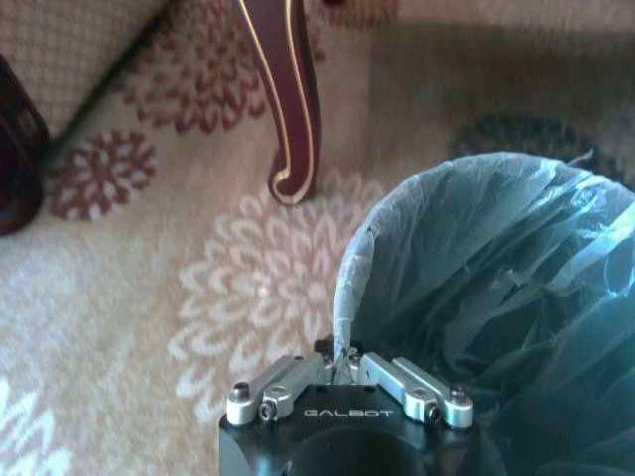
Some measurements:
distance camera the spot at pixel (180, 419)
(Unit: centimetres)
45.0

I'm wondering how far the spot at pixel (103, 240) is from the spot at pixel (450, 27). (Unit: centimetres)
106.9

Check the photo: how much farther is the spot at pixel (450, 27) than the spot at pixel (424, 138)? (Unit: centimetres)
29.6

How far off is the spot at pixel (428, 258) from whoever took this picture? (Unit: centimetres)
23.5

depth from camera for the spot at pixel (103, 240)
(Unit: centimetres)
61.3

